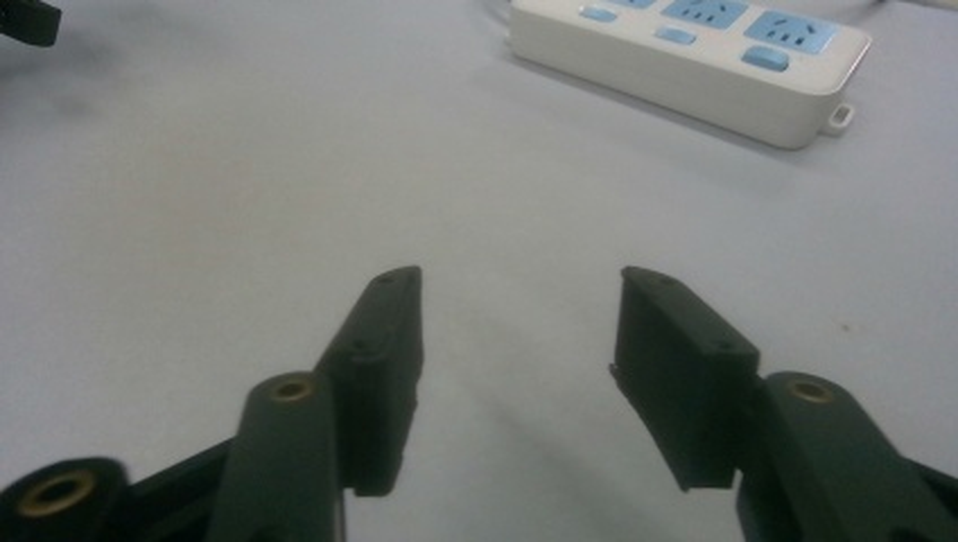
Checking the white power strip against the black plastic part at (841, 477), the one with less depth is the black plastic part.
